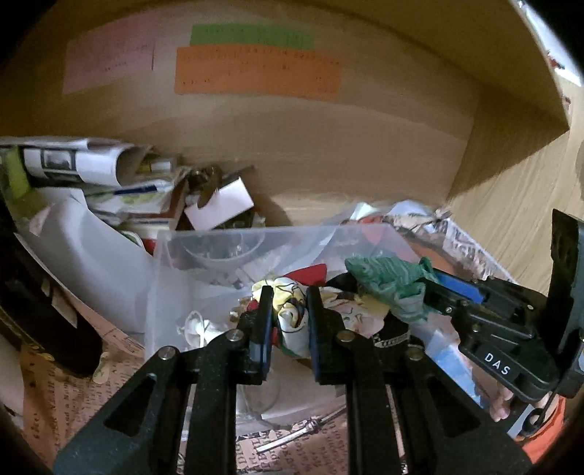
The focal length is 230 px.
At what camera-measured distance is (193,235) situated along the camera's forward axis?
0.21 metres

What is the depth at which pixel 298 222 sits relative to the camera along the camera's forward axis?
36.7cm

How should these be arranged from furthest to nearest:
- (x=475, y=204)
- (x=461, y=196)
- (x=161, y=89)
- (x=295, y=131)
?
(x=461, y=196) → (x=475, y=204) → (x=295, y=131) → (x=161, y=89)

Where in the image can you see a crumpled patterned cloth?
(292,322)

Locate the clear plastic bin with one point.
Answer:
[256, 234]

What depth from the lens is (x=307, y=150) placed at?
29.3 centimetres

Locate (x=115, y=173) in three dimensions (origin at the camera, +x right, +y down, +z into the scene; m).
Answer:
(-0.135, -0.048, 0.127)

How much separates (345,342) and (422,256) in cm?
33.3

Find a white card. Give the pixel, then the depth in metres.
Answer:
(219, 205), 0.230 metres

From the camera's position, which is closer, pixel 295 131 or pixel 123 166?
pixel 123 166

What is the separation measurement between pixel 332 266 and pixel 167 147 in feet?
0.87

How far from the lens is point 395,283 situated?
15.1cm

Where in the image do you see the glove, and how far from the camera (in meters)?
(387,278), 0.155 meters

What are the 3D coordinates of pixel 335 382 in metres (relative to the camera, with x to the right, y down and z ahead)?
(0.015, 0.051, 0.066)

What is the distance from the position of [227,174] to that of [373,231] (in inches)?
7.29

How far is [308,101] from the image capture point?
247 millimetres

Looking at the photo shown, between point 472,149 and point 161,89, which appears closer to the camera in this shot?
point 161,89

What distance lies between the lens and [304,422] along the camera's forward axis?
138 millimetres

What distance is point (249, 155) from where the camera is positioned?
0.908 feet

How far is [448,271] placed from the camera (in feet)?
1.04

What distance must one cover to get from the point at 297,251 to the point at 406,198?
265 millimetres
